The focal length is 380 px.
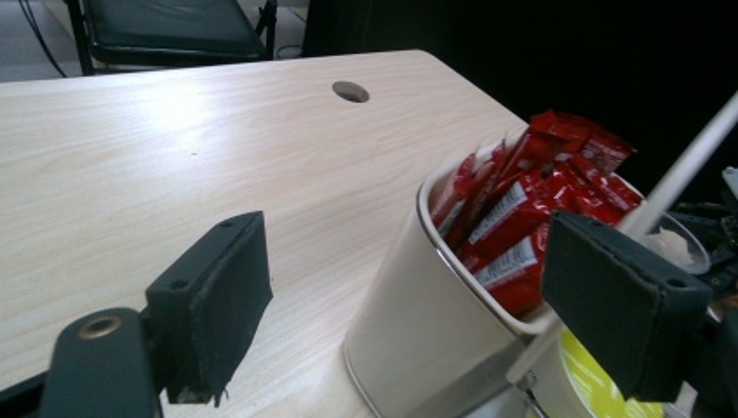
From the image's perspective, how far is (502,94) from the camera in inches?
38.01

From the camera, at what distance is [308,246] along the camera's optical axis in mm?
293

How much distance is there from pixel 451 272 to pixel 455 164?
0.059m

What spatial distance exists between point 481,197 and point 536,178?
0.080 feet

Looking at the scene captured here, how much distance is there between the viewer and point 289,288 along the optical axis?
263 millimetres

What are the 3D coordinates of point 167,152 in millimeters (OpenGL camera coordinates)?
(-168, 48, -314)

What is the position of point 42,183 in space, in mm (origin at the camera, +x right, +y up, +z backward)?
(-225, 18, -258)

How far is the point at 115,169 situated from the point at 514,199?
0.934 ft

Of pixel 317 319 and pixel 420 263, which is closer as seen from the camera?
pixel 420 263

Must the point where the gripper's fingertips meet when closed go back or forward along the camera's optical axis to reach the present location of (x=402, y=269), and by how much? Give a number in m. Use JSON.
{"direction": "forward", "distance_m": 0.052}

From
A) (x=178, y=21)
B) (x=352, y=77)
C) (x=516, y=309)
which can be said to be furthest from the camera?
(x=178, y=21)

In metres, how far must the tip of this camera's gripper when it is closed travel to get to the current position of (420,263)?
0.044

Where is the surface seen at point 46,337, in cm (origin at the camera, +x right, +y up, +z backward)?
(-17.1, -6.7, -19.8)

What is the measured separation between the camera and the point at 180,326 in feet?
0.206

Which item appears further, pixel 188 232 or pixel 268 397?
pixel 188 232

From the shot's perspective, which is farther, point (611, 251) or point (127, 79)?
point (127, 79)

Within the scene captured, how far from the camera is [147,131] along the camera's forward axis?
12.71 inches

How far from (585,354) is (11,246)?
31.2 centimetres

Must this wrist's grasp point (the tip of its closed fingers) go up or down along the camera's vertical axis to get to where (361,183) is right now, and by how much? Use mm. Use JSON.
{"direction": "up", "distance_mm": 32}

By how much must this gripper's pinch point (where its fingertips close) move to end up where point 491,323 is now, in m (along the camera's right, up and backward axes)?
(0.033, -0.032, -0.019)

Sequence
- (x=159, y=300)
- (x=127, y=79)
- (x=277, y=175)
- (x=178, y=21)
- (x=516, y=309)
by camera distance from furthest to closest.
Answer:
(x=178, y=21) > (x=127, y=79) > (x=277, y=175) > (x=516, y=309) > (x=159, y=300)

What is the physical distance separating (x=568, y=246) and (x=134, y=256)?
25.5 centimetres

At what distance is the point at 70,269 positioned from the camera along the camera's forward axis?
22.6cm

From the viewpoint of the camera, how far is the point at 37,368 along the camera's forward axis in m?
0.189

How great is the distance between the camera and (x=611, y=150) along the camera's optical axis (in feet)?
0.709

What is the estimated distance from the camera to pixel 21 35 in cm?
123.4

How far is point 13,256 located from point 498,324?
10.62 inches
